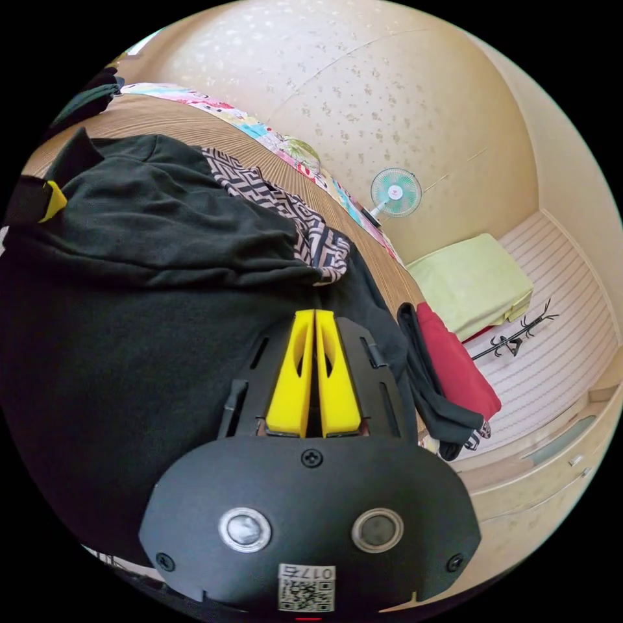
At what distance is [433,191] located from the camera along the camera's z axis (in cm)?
119.6

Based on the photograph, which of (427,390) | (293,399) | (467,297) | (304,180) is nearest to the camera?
(293,399)

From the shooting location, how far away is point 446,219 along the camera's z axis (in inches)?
54.62

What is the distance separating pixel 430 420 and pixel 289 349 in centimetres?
38.3

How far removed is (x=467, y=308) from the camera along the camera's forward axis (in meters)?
1.515

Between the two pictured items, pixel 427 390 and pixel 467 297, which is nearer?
pixel 427 390

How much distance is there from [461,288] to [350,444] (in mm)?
2239

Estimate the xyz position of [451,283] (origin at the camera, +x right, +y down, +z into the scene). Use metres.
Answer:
(1.540, -0.376, 1.615)

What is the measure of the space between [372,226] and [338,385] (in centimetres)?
133.4

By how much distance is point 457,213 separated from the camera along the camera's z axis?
130.1 cm

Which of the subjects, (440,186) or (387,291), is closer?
(387,291)

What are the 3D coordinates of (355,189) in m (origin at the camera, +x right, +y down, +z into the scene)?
(0.387, -1.099, 1.313)

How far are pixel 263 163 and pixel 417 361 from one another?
0.654 m

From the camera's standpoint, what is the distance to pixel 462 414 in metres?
0.272

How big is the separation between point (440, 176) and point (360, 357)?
1962 mm

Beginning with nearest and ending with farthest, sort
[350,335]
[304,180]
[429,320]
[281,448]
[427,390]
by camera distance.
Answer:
1. [281,448]
2. [350,335]
3. [427,390]
4. [429,320]
5. [304,180]

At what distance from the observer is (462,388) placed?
13.25 inches

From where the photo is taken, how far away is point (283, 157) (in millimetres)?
617

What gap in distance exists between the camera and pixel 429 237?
63.00 inches

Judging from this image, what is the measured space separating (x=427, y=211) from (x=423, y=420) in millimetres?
1875

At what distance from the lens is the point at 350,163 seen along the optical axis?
3.685 feet

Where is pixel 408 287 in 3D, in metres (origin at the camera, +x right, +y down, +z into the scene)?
(0.486, -0.148, 0.818)

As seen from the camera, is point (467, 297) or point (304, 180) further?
point (467, 297)
